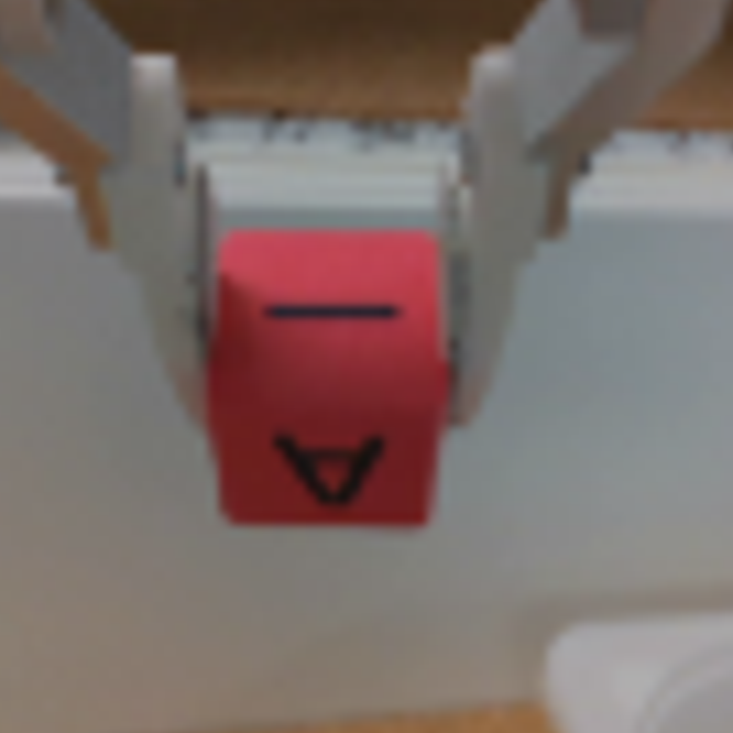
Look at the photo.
The depth of the spot at pixel <640, 191> is 41 cm.
Going straight from the spot at pixel <640, 191> to the spot at pixel <399, 574> covers 18 cm.
The direct distance between the spot at pixel <683, 443> and the spot at pixel <114, 552> works out to 23 cm.
